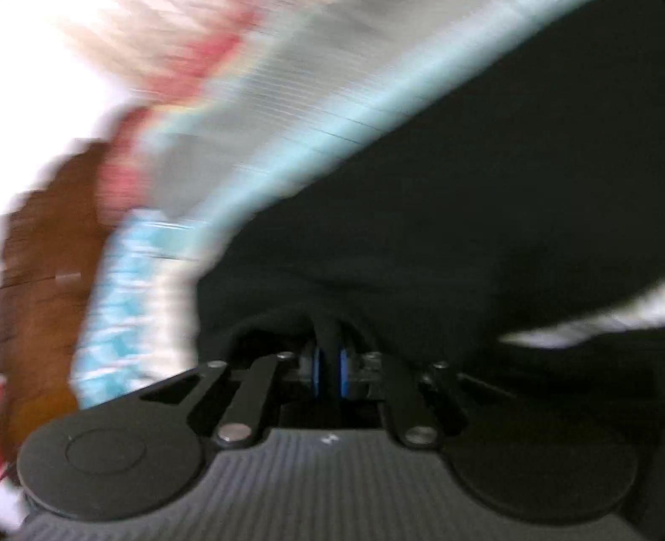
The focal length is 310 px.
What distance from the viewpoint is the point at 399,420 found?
0.201 ft

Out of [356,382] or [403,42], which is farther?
[403,42]

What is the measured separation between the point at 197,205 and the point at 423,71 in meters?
0.579

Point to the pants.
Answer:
(482,199)

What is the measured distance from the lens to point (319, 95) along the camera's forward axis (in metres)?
0.423

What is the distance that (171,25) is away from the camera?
2.891 ft

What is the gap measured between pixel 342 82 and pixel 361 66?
0.122 feet

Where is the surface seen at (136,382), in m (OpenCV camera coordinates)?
(-0.426, 0.245, 0.563)

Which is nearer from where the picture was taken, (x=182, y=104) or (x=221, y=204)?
(x=221, y=204)

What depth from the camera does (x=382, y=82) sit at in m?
0.320

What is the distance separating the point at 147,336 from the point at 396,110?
0.653 metres

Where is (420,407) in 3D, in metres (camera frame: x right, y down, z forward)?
(0.020, 0.031, 0.067)

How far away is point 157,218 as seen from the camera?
752 mm

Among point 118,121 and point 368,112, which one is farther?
point 118,121

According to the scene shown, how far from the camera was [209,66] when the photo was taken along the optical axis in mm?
767

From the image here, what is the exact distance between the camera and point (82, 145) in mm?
903

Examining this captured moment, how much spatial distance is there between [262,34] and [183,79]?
1.166 ft

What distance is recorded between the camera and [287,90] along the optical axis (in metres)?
0.498
